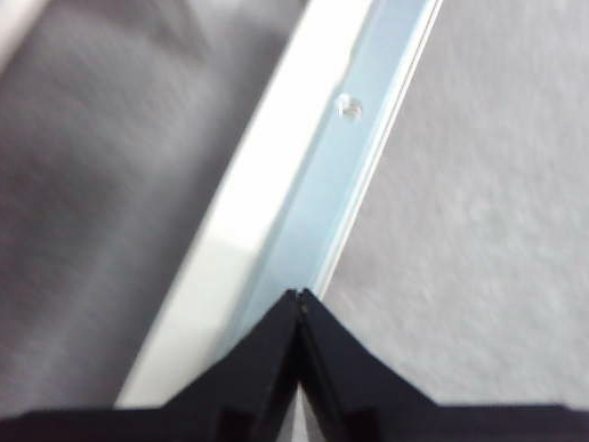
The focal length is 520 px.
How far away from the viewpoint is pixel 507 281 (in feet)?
0.729

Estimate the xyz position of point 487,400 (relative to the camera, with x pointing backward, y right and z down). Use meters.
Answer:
(-0.213, 0.078, 0.072)

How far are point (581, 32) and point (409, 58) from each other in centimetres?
12.2

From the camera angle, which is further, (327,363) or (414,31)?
(414,31)

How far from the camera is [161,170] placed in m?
0.212

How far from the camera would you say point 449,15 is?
9.54 inches

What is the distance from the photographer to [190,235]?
8.18 inches

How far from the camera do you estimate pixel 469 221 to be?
0.225 m

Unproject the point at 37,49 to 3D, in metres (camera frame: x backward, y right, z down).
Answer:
(-0.217, -0.108, -0.072)

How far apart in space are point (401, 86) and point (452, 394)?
12.4cm

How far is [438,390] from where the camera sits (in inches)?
8.33

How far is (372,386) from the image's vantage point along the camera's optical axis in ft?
0.277

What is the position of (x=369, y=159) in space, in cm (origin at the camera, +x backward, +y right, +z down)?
(-17.4, 2.5, -2.1)

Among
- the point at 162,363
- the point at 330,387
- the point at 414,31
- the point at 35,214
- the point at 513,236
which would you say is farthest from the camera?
the point at 513,236

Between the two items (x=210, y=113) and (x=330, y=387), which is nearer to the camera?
(x=330, y=387)

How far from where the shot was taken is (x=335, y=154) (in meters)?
0.174

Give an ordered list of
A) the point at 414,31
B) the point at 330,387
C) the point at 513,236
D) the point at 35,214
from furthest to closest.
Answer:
the point at 513,236, the point at 35,214, the point at 414,31, the point at 330,387

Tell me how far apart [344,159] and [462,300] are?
8.9cm

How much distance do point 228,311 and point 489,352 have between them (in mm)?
117

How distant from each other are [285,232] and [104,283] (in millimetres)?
81

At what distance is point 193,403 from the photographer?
8.1 centimetres

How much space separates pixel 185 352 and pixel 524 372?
0.141 metres
